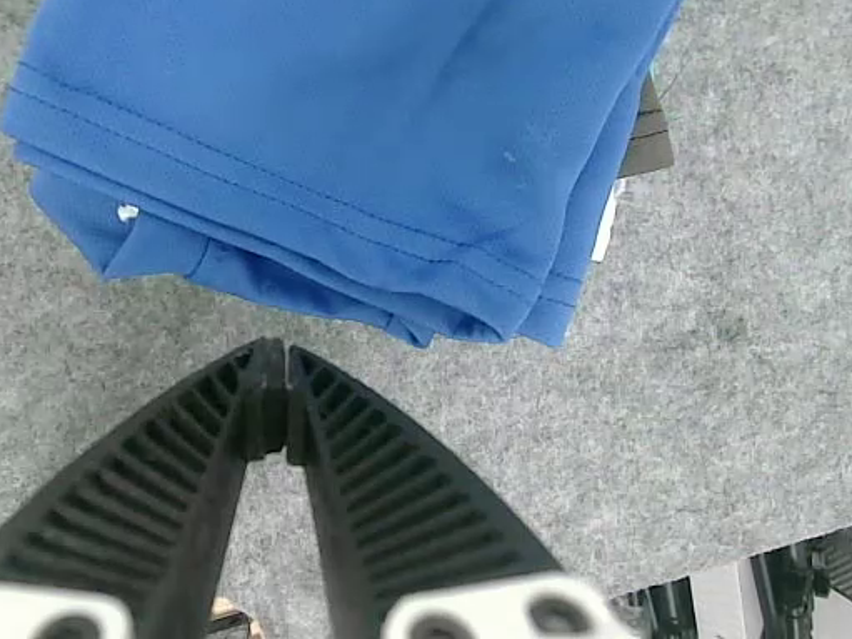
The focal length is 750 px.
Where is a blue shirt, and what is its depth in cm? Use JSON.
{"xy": [385, 90], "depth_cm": 19.4}
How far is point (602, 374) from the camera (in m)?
0.301
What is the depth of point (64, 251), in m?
0.257
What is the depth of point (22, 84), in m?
0.178
